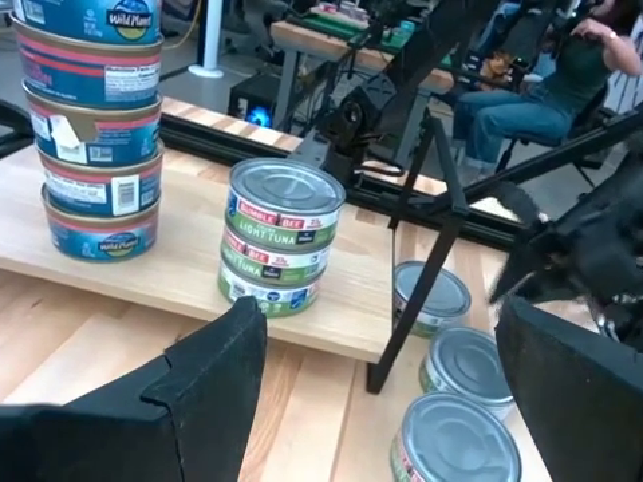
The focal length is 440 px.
Between pixel (x=111, y=52) and pixel (x=369, y=68), the greater distance from the camera belongs to pixel (x=369, y=68).
Between pixel (x=464, y=382) and pixel (x=600, y=386), the greater distance from the camera belongs to pixel (x=464, y=382).
Between pixel (x=612, y=336) and pixel (x=103, y=162), the greater distance from the camera belongs to pixel (x=612, y=336).
